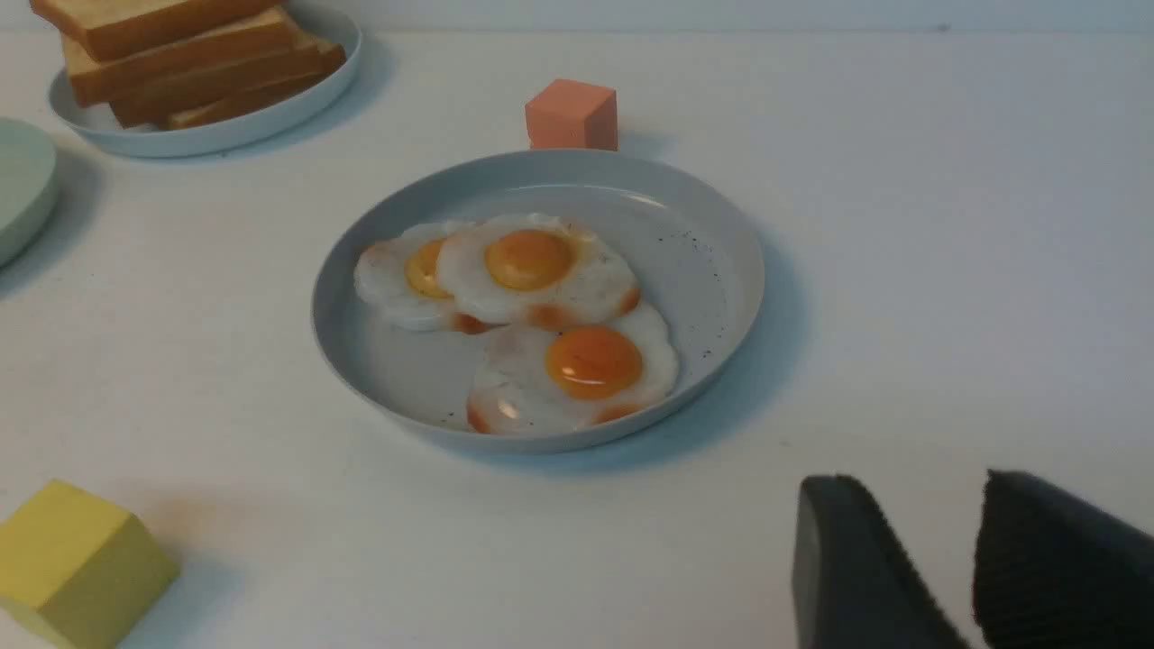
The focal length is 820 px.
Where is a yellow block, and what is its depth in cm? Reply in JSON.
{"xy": [77, 563], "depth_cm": 23.1}
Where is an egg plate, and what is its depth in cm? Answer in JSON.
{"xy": [702, 252], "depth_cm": 36.8}
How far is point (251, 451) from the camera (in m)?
0.30
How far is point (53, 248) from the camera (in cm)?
40.9
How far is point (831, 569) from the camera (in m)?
0.09
